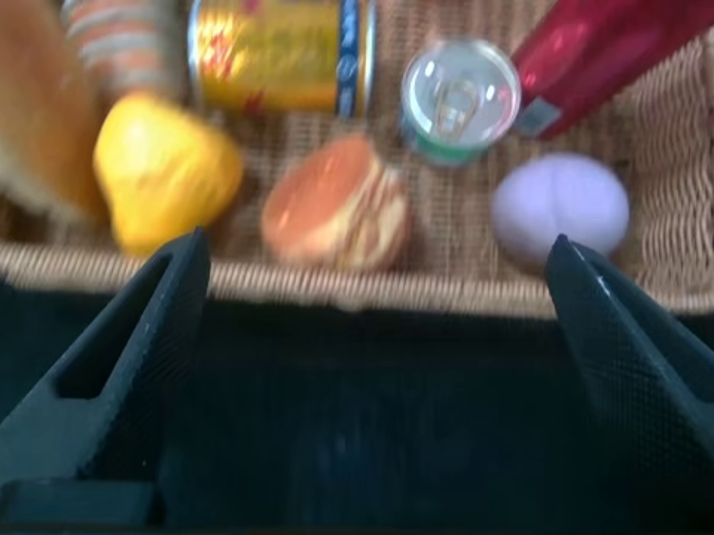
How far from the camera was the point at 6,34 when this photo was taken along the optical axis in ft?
0.639

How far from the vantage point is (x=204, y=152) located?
0.228m

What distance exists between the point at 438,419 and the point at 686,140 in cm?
20.8

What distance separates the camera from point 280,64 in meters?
0.243

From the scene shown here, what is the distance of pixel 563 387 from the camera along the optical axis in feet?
0.943

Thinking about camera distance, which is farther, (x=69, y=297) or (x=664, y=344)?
(x=69, y=297)

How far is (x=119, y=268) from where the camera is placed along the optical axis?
0.717 feet

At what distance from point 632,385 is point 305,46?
0.700 ft

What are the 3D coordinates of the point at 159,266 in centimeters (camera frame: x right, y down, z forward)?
(-4.6, 0.0, 11.1)

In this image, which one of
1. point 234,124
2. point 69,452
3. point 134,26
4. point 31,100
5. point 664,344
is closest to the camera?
point 69,452

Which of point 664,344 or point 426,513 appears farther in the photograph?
point 426,513

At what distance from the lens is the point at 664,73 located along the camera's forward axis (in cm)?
29.2

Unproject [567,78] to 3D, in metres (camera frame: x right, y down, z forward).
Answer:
(0.105, -0.094, 0.243)

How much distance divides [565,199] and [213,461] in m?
0.234

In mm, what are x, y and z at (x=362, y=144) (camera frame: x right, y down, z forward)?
(2, -61, 241)

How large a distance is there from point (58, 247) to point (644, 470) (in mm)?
299

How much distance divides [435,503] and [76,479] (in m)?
0.243

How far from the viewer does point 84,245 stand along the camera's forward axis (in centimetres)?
27.8

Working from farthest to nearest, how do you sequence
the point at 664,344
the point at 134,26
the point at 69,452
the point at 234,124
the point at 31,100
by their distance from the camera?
1. the point at 234,124
2. the point at 134,26
3. the point at 31,100
4. the point at 664,344
5. the point at 69,452

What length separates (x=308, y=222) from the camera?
0.236 meters

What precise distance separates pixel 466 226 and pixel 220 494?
0.209 m

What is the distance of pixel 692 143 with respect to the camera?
26.6 cm

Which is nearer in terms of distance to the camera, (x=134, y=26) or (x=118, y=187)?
(x=118, y=187)
